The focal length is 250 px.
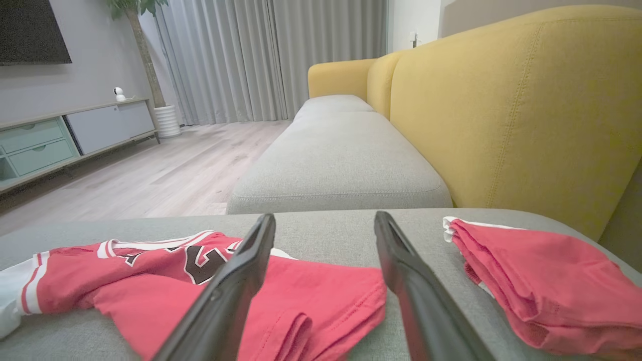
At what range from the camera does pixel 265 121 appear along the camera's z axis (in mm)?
3645

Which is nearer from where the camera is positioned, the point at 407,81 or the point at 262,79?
the point at 407,81

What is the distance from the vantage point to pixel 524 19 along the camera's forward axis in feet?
1.407

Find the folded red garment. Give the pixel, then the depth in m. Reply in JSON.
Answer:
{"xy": [541, 280], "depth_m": 0.193}

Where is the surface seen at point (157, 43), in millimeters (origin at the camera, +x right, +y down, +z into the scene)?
(-2166, -2073, 3176)

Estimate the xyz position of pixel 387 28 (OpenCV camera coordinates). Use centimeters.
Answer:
(81.7, -212.4, 301.2)

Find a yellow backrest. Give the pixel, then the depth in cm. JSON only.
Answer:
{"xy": [502, 115], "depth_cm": 45.5}

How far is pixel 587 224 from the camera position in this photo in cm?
50.4

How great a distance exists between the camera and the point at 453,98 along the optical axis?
24.39 inches

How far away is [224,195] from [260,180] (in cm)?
86.7

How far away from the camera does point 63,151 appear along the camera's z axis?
176.7 centimetres

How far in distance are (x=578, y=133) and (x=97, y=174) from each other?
2765 mm

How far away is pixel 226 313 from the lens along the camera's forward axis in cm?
6.5

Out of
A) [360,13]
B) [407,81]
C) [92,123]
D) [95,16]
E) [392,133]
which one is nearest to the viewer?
[392,133]

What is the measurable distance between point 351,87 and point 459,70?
2158 mm

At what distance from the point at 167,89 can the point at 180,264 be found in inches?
157.86

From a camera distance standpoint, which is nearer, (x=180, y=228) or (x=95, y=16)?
(x=180, y=228)

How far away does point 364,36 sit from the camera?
3127 mm

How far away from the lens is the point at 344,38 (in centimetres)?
314.6
